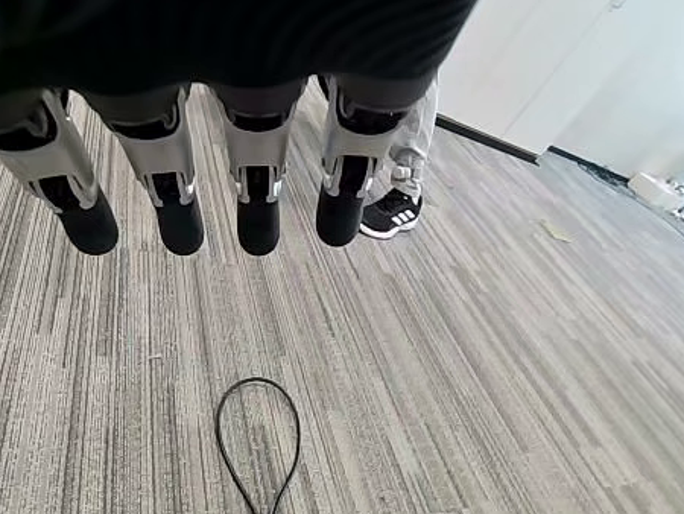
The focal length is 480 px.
point x=250, y=361 camera distance:
28.0 inches
nearest pick (point x=601, y=253, point x=79, y=467):
Point x=79, y=467
point x=557, y=34 depth:
86.9 inches
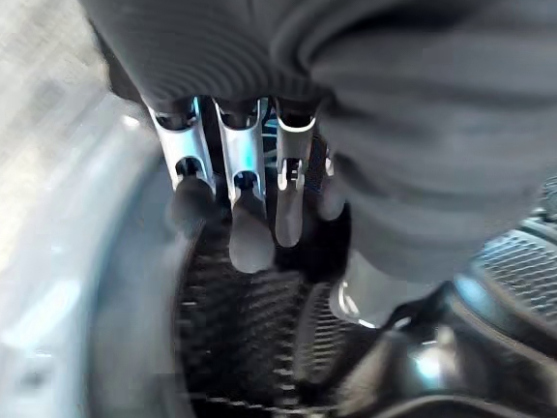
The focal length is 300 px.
point x=552, y=45 camera distance:
1.6 inches
nearest pick (point x=178, y=140, point x=60, y=87):
Point x=178, y=140
point x=491, y=372 depth:
4.4 inches
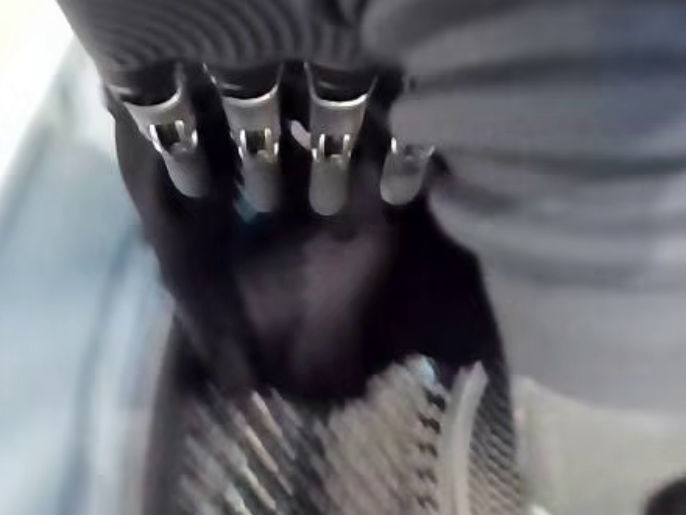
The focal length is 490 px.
point x=471, y=145 camera distance:
2.3 inches
nearest pick (point x=19, y=312, point x=627, y=85):
Point x=627, y=85
point x=276, y=69 depth:
3.4 inches
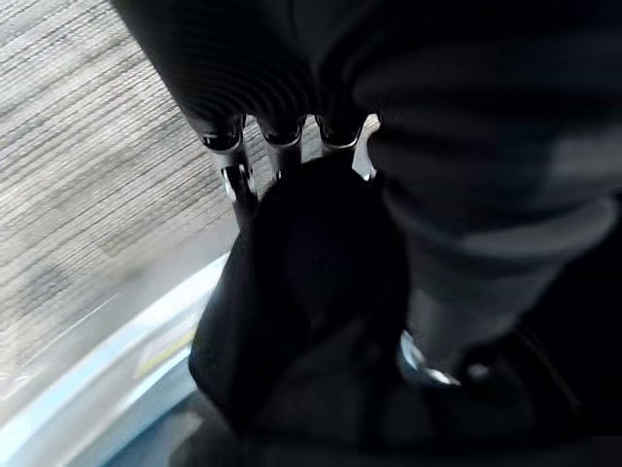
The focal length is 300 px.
point x=426, y=282 camera distance:
3.1 inches
nearest pick (point x=232, y=143, point x=306, y=68):
Point x=306, y=68
point x=220, y=129 depth:
4.1 inches
